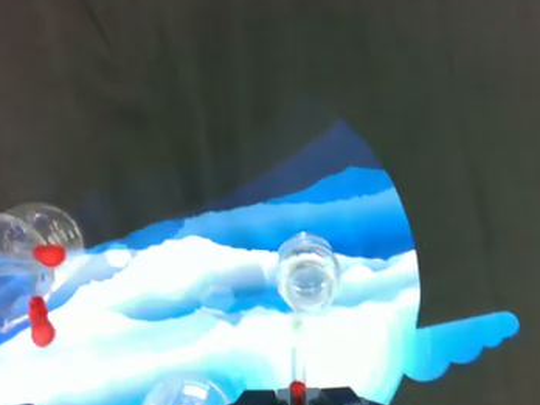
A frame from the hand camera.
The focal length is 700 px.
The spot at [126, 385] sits 55 cm from the camera.
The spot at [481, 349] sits 54 cm from the camera.
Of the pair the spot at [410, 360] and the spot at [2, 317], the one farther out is the spot at [410, 360].
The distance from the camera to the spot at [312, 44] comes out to 51 cm.
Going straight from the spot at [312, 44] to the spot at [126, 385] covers 30 cm.
